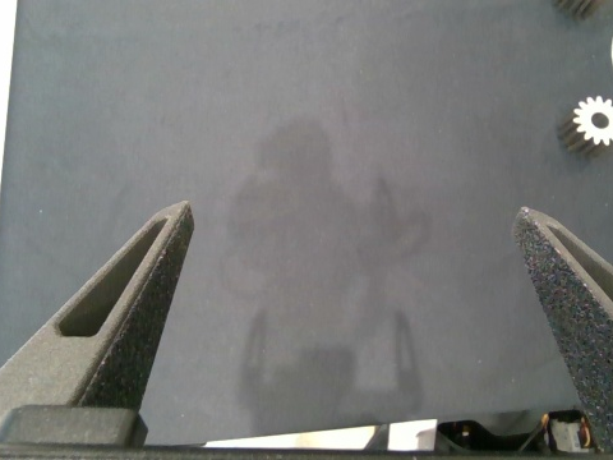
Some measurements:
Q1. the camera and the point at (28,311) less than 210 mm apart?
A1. no

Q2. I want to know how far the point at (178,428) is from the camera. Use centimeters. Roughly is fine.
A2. 30

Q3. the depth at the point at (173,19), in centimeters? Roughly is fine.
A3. 38

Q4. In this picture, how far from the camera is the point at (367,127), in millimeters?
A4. 354

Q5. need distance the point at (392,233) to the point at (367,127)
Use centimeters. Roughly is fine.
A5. 9

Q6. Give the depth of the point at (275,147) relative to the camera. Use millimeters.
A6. 352

